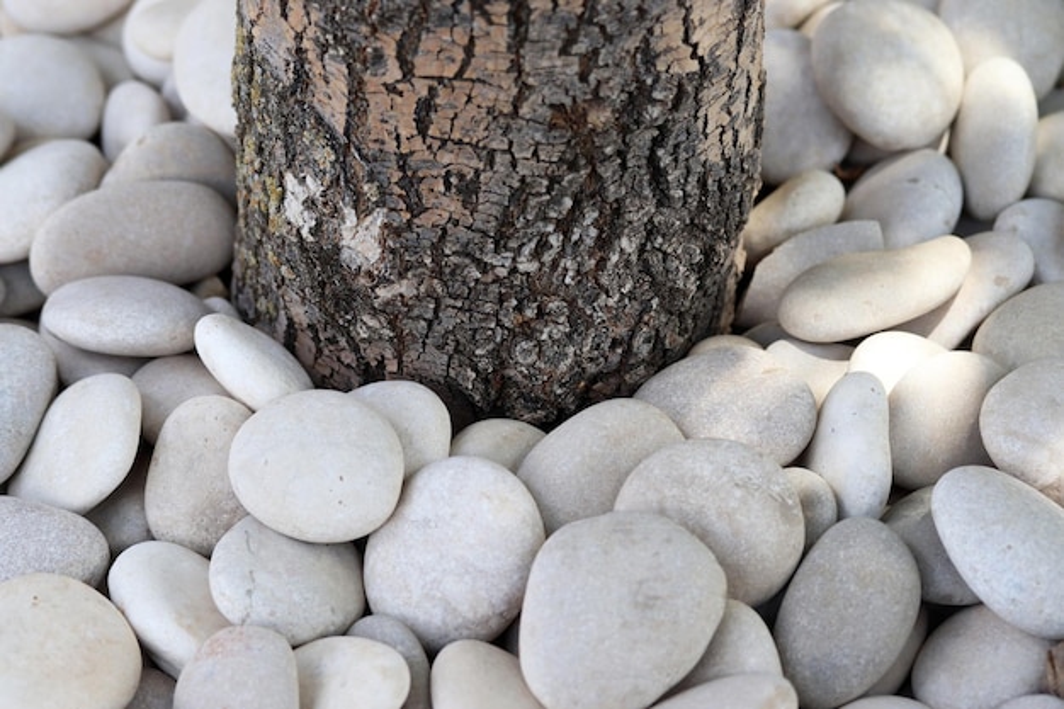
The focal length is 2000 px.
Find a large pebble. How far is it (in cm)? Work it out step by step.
Position in the image: (135, 235)
Opposite edges: (31, 249), (233, 223)
Span in the image = √((233 − 31)² + (249 − 223)²) = 204 px
True span ≈ 8.2 cm
Distance from the camera = focal length × true span ÷ span in the image = 2000 × 8.2 ÷ 204 = 80.4 cm
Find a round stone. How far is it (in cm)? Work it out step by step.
Position in the image: (454, 551)
Opposite edges: (412, 629), (503, 468)
Span in the image = √((503 − 412)² + (629 − 468)²) = 185 px
True span ≈ 6.4 cm
Distance from the camera = focal length × true span ÷ span in the image = 2000 × 6.4 ÷ 185 = 69.2 cm
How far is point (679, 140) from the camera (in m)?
0.711
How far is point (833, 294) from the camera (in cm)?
77.2
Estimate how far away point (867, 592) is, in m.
0.675
